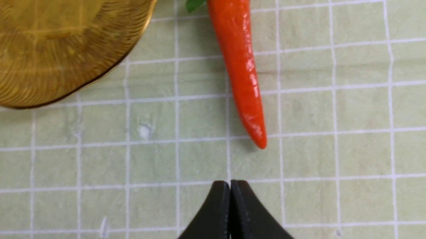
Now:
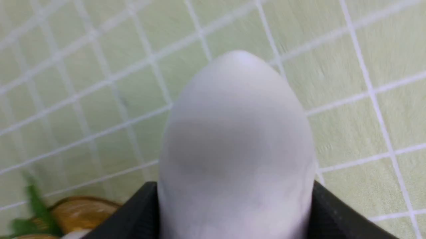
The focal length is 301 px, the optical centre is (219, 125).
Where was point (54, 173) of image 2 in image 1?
out of view
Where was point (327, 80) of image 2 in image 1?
out of view
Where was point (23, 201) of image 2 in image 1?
out of view
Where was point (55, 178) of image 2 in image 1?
out of view
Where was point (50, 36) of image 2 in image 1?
out of view
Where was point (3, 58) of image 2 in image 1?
out of view
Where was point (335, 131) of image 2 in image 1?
out of view
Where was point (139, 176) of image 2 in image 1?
out of view
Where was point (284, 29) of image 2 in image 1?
out of view
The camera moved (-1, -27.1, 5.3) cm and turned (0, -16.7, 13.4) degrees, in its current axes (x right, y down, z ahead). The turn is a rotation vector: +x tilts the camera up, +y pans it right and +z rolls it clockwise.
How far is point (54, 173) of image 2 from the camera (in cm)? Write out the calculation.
Same point in image 1: out of view, so can't triangulate
Estimated depth ≈ 33.3 cm
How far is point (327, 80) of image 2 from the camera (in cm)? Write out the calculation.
Same point in image 1: out of view, so can't triangulate
Estimated depth ≈ 21.9 cm
